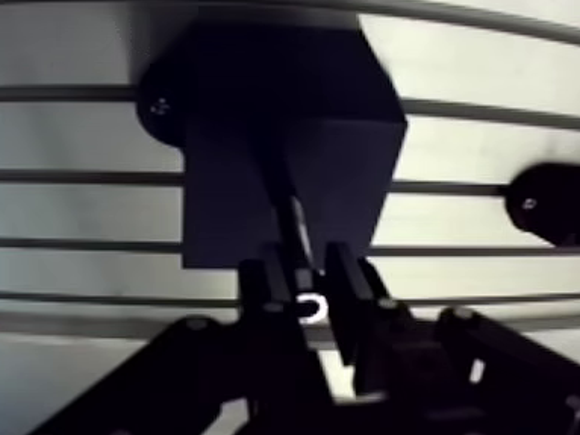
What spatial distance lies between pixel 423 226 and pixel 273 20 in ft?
0.509

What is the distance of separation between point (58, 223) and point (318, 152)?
0.558 ft

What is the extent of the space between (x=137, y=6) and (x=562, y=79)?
208 mm

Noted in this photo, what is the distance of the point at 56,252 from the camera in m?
0.312

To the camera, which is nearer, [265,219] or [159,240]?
[265,219]

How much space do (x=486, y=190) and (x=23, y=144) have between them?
25.0 cm

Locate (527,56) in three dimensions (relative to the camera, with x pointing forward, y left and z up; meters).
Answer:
(0.257, -0.117, 0.076)

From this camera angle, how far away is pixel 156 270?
33.1 cm

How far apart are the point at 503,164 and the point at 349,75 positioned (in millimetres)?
138

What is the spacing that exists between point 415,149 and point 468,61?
54mm

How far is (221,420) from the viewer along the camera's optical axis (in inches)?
17.61

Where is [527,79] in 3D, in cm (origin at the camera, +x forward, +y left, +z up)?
(26.6, -12.0, 6.7)

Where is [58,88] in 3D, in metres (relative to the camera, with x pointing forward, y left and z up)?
(0.244, 0.104, 0.059)

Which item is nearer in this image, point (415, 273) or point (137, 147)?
point (137, 147)

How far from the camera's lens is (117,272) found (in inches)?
12.93

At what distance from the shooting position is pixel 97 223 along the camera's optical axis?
11.80 inches

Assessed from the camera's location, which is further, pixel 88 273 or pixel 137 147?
pixel 88 273

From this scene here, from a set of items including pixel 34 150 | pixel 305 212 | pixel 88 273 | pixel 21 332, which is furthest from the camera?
pixel 21 332

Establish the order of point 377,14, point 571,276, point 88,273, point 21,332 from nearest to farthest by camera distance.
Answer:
point 377,14 < point 88,273 < point 21,332 < point 571,276

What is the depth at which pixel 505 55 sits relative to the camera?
25.6 cm

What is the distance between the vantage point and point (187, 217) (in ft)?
0.681

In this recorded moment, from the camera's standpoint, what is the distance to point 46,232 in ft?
0.983

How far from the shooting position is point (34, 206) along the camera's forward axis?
0.287 metres
